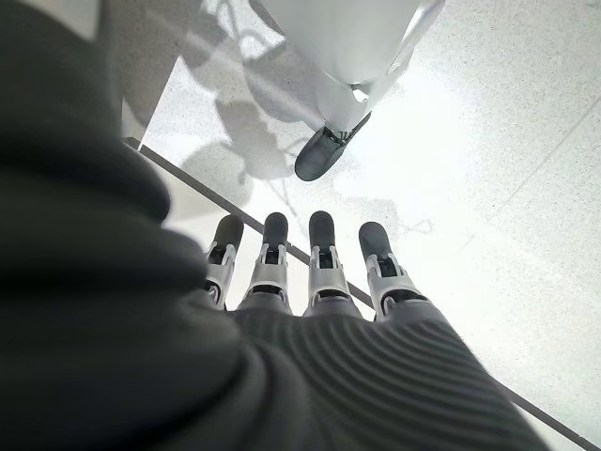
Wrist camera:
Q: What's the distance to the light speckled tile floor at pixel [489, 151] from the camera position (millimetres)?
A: 477 mm
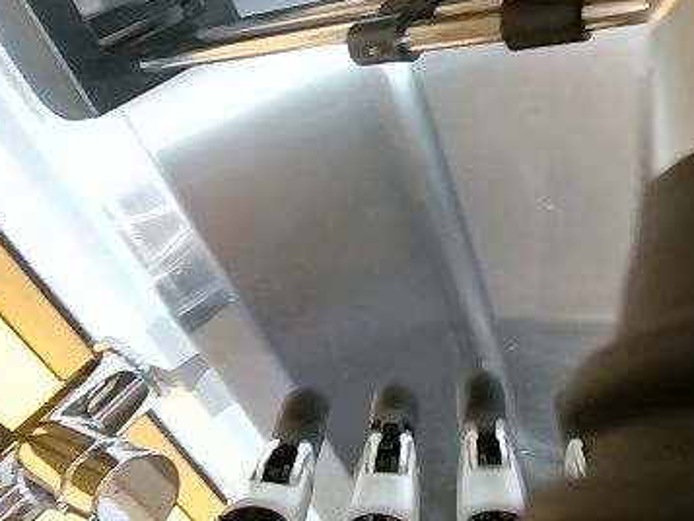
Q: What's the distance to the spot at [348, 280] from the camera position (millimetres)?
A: 366 mm
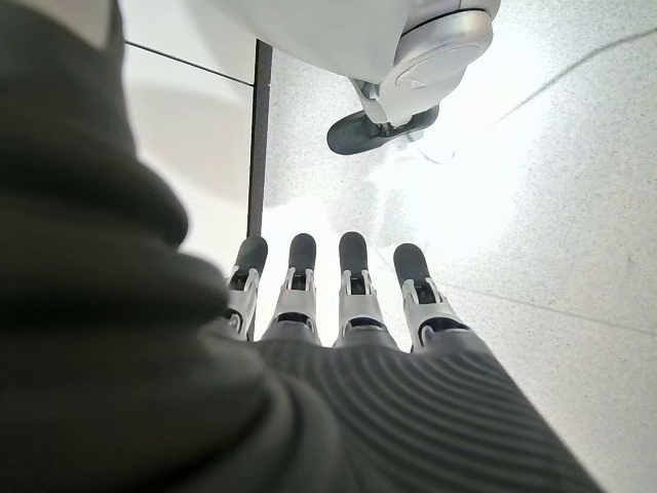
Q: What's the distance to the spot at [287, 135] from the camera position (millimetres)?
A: 568 mm
